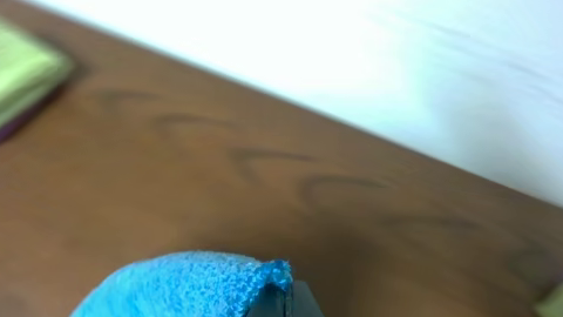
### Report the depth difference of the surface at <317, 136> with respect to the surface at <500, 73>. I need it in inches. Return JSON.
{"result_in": 4.5}

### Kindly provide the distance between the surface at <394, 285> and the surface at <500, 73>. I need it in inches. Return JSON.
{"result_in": 9.3}

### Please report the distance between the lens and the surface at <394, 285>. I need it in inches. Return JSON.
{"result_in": 15.5}

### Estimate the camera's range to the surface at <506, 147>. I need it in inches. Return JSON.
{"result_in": 16.8}

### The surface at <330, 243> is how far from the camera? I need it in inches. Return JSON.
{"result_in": 16.3}

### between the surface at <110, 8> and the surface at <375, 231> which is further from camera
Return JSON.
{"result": "surface at <110, 8>"}

